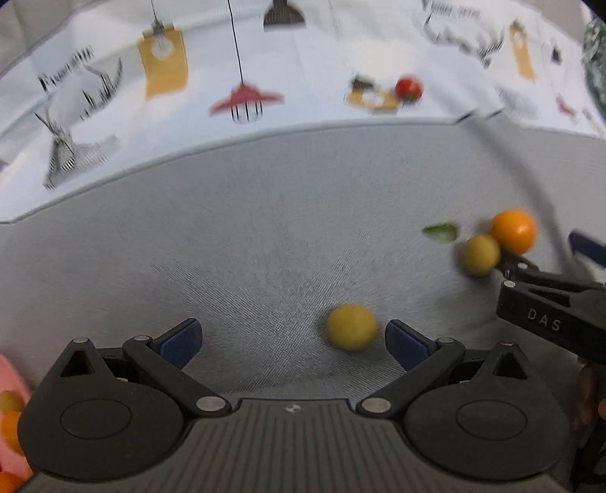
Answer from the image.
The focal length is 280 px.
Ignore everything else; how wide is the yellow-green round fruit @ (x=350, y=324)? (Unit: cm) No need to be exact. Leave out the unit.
3
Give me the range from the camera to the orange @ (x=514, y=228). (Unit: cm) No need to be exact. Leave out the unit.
16
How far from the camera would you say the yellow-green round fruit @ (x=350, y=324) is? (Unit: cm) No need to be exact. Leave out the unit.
14
